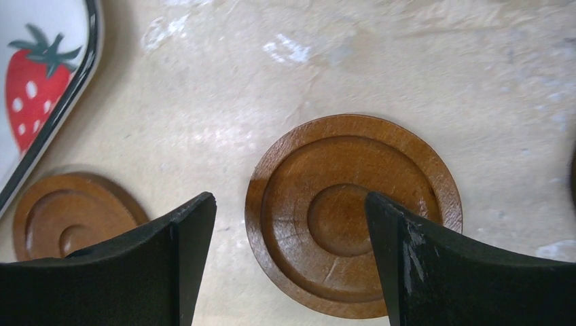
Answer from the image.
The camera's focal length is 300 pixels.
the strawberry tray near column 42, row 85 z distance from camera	18 cm
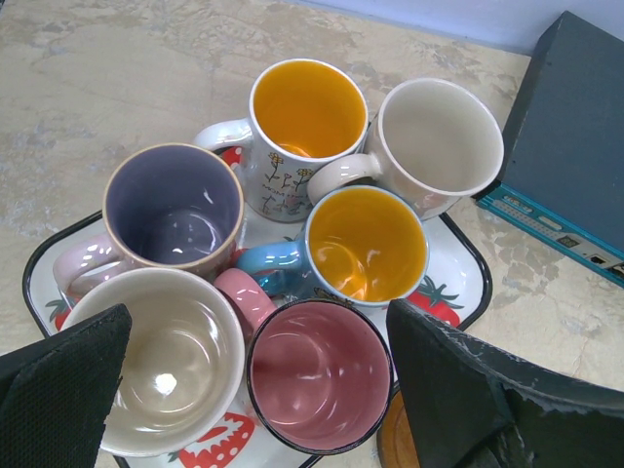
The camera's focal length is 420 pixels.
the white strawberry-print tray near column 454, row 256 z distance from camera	42 cm
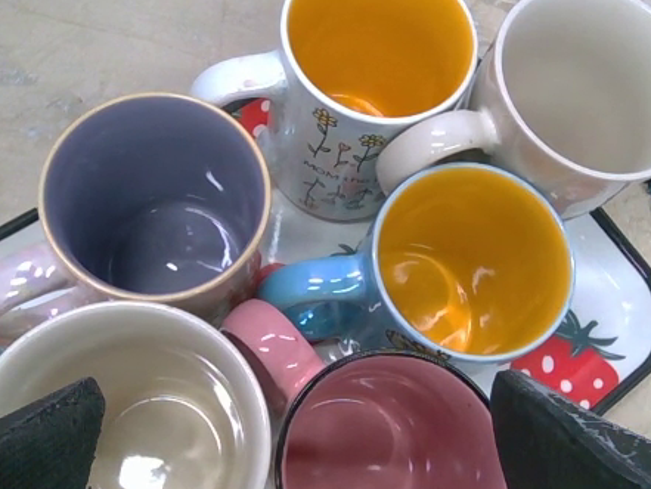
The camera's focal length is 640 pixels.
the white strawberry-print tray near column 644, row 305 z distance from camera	38 cm
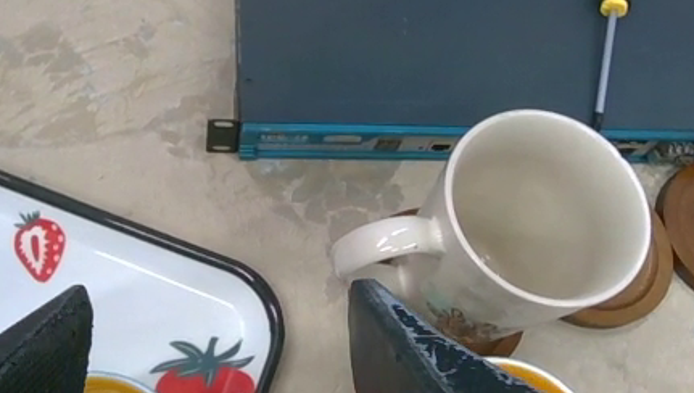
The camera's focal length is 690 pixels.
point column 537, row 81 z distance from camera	47 cm
